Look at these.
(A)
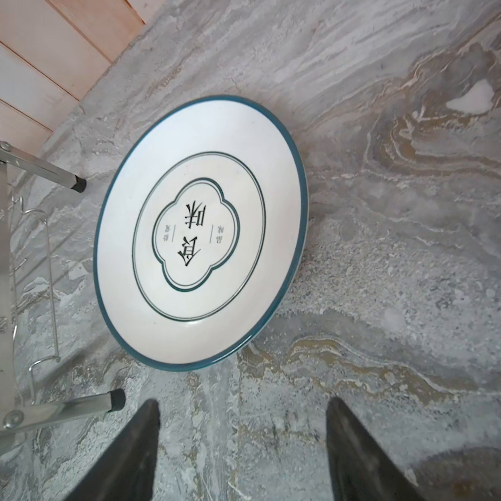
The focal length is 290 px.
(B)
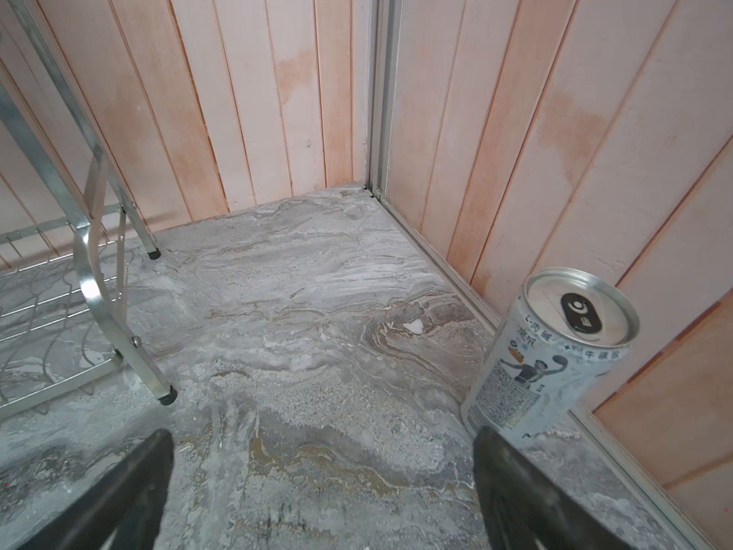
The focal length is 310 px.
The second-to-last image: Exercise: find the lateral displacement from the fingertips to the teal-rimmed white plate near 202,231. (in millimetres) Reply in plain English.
For the teal-rimmed white plate near 202,231: 29 millimetres to the left.
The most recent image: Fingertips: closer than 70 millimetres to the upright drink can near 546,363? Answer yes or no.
no
